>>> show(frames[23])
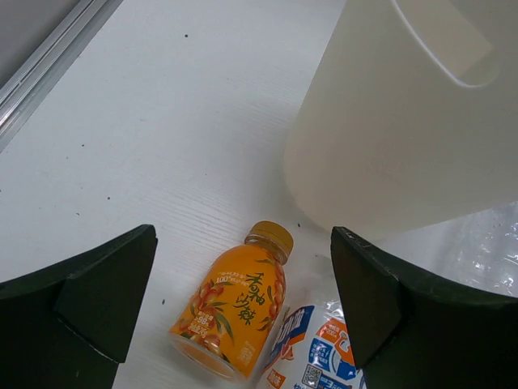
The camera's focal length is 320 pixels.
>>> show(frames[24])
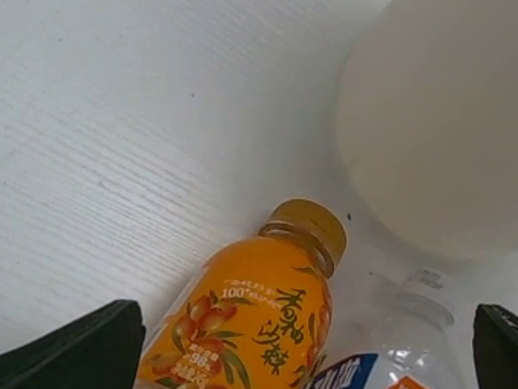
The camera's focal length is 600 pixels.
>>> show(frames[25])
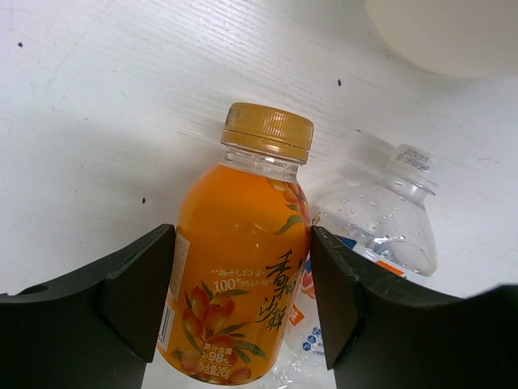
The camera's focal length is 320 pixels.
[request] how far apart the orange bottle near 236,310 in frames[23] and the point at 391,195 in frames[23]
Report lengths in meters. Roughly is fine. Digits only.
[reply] 0.13
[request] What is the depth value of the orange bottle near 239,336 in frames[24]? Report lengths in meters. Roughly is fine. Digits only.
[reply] 0.22
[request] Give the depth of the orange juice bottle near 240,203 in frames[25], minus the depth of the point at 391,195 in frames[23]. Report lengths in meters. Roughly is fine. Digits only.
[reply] -0.09
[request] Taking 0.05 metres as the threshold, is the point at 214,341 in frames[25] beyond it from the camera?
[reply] yep
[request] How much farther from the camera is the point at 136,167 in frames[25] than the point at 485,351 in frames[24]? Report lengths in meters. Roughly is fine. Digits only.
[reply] 0.06
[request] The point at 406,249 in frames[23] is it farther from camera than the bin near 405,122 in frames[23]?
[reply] yep
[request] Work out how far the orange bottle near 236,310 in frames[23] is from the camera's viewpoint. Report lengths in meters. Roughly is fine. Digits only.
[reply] 0.21
